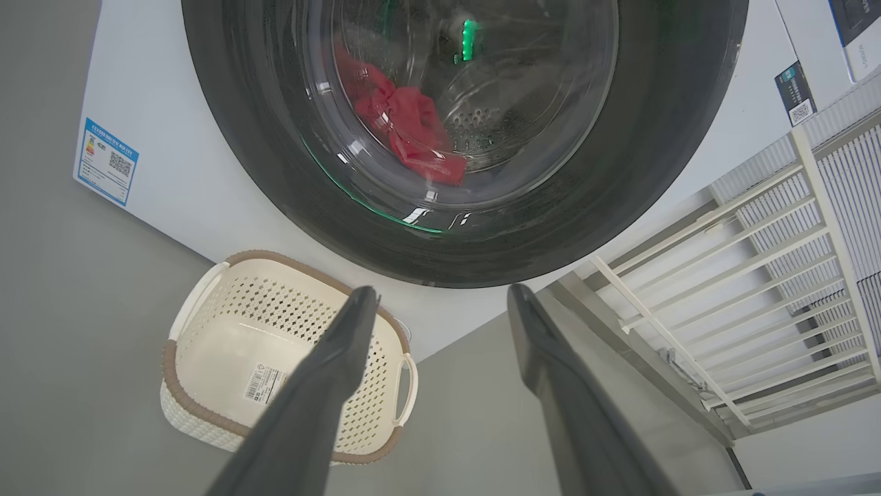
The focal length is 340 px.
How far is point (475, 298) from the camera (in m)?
0.53
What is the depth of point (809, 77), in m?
0.31
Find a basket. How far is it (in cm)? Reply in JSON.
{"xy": [261, 305], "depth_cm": 51.8}
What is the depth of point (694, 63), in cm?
27.3
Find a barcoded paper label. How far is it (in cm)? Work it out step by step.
Pixel: (267, 377)
Endpoints: (259, 402), (272, 368)
Span in pixels = √((272 − 259)² + (402 − 368)²) = 36 px
Physical span ≈ 5.1 cm
Depth = focal length × physical span / span in pixels = 340 × 5.1 / 36 = 48.2 cm
